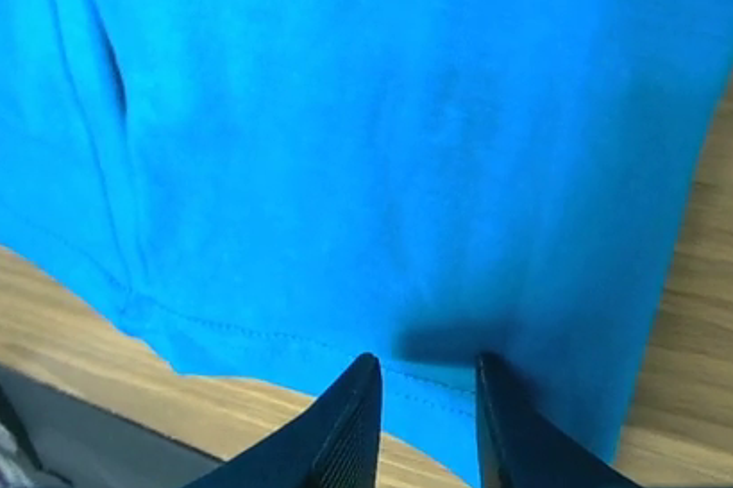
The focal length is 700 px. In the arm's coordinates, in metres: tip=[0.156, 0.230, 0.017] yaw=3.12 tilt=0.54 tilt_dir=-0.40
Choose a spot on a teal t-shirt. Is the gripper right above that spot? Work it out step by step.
Teal t-shirt: pixel (413, 61)
Going straight down, the gripper lands at: (434, 359)
Gap right in the picture ≈ -0.002 m
Gap up in the picture ≈ 0.066 m
Picture right, in the arm's axes = (cos(yaw), sin(yaw)) = (cos(3.12), sin(3.12)) = (-1.000, 0.022)
Picture up, in the arm's axes = (-sin(yaw), cos(yaw)) = (-0.022, -1.000)
Move = gap right * picture right + gap up * picture up = -0.002 * (-1.000, 0.022) + 0.066 * (-0.022, -1.000) = (0.001, -0.066) m
Goal = tip + move = (0.156, 0.230) + (0.001, -0.066) = (0.157, 0.164) m
Length of the move = sqrt(0.001^2 + (-0.066)^2) = 0.066 m
Lined up (within 0.02 m)? 0.066 >= 0.02, so no
